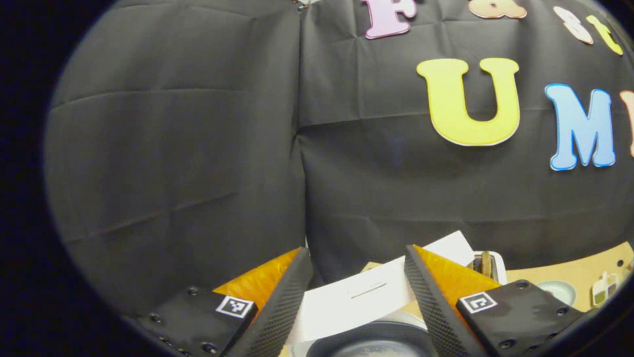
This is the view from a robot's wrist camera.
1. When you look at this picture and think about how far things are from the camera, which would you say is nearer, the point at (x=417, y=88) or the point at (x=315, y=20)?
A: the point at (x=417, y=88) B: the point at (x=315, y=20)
A
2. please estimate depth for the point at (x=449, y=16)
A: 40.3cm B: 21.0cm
A
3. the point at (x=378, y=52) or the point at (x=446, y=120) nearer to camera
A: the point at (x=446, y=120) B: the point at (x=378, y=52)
A
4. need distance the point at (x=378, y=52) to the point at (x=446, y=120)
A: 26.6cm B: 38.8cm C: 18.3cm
B
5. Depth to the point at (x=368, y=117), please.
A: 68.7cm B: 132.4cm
A
